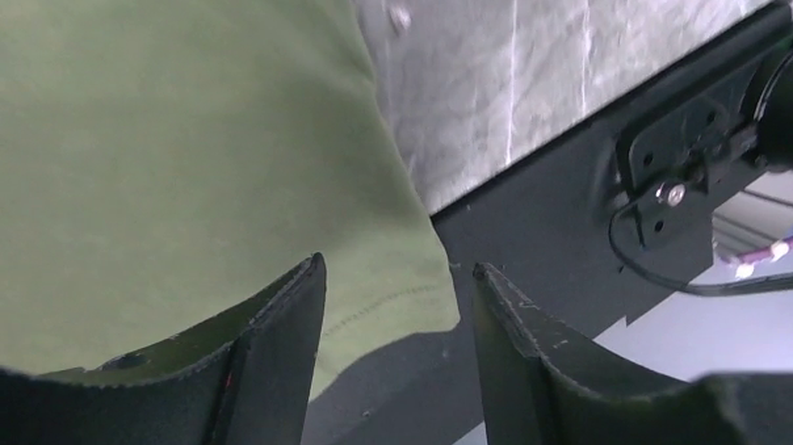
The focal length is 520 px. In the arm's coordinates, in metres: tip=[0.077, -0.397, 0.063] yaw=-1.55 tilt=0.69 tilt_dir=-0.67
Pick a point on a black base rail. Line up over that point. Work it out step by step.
Black base rail: at (552, 234)
Going straight down, the gripper lands at: (342, 215)
Gap right in the image ≈ 0.098 m
Gap up in the image ≈ -0.024 m
Image right, in the arm's axes = (cos(yaw), sin(yaw)) = (cos(-1.55), sin(-1.55)) = (0.021, -1.000)
Image up, in the arm's axes = (-sin(yaw), cos(yaw)) = (1.000, 0.021)
Move = gap right · image right + gap up · image up = 0.098 · (0.021, -1.000) + (-0.024) · (1.000, 0.021) = (-0.022, -0.099) m
Goal = tip + move = (0.077, -0.397) + (-0.022, -0.099) = (0.055, -0.496) m
Distance to move = √((-0.022)² + (-0.099)²) = 0.101 m
Already lined up (within 0.02 m)? 0.101 ≥ 0.02, so no
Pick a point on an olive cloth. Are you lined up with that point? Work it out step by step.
Olive cloth: at (172, 89)
Going straight down, the gripper lands at: (342, 215)
Gap right in the image ≈ -0.050 m
Gap up in the image ≈ 0.049 m
Image right, in the arm's axes = (cos(yaw), sin(yaw)) = (cos(-1.55), sin(-1.55)) = (0.021, -1.000)
Image up, in the arm's axes = (-sin(yaw), cos(yaw)) = (1.000, 0.021)
Move = gap right · image right + gap up · image up = -0.050 · (0.021, -1.000) + 0.049 · (1.000, 0.021) = (0.048, 0.051) m
Goal = tip + move = (0.077, -0.397) + (0.048, 0.051) = (0.125, -0.346) m
Distance to move = √(0.048² + 0.051²) = 0.070 m
Lined up (within 0.02 m)? 0.070 ≥ 0.02, so no
